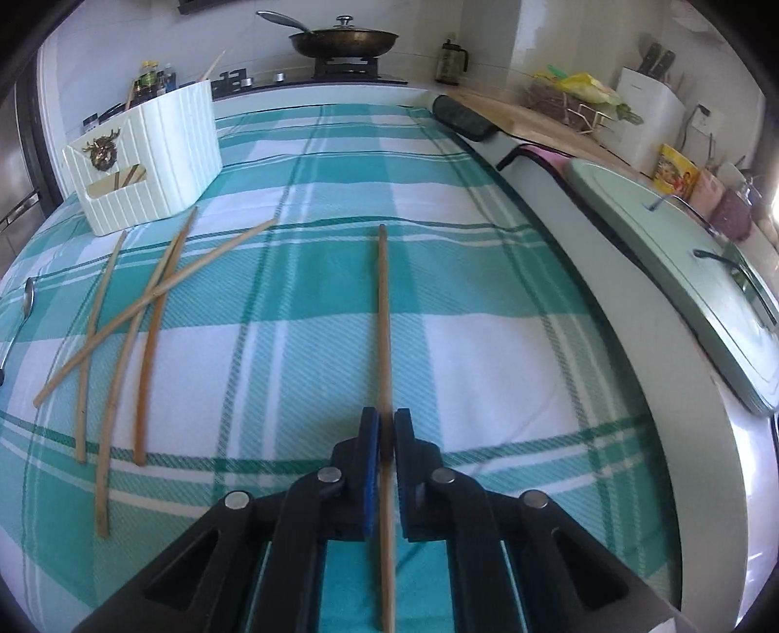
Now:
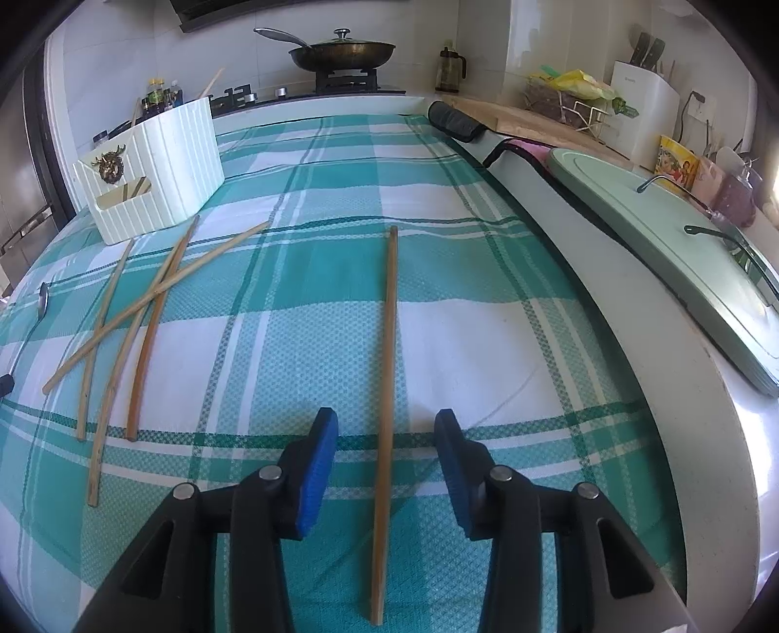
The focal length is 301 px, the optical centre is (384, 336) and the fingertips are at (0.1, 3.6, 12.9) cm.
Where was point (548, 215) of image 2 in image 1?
[562, 225]
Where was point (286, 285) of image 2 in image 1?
[301, 292]
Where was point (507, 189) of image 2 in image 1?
[519, 195]
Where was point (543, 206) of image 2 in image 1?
[558, 216]
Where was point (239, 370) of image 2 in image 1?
[258, 387]
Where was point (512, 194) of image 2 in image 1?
[524, 200]
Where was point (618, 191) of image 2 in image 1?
[632, 208]
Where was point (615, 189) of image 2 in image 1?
[629, 205]
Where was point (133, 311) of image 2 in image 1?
[130, 315]
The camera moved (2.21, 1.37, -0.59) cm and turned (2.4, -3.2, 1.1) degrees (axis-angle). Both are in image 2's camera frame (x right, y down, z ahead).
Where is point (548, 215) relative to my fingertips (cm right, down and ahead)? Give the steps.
Match in image 1: (562, 225)
Lens distortion: too large to triangulate
Depth: about 18.8 cm
Right of the camera: about 12.4 cm
Down from the camera: about -9.1 cm
From the fingertips = (right, down, depth) - fingertips = (12.4, -9.1, 18.8) - (0.1, 3.6, 12.9) = (12.3, -12.7, 5.9) cm
If I closed now, would that point be between the fingertips? no
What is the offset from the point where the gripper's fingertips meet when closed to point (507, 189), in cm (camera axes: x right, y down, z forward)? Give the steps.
Match in image 1: (519, 195)
Lens distortion: too large to triangulate
Depth: about 25.0 cm
Right of the camera: about 12.0 cm
Down from the camera: about -14.4 cm
From the fingertips = (right, down, depth) - fingertips = (12.0, -14.4, 25.0) - (0.1, 3.6, 12.9) = (11.9, -18.0, 12.1) cm
If I closed now, would that point be between the fingertips? no
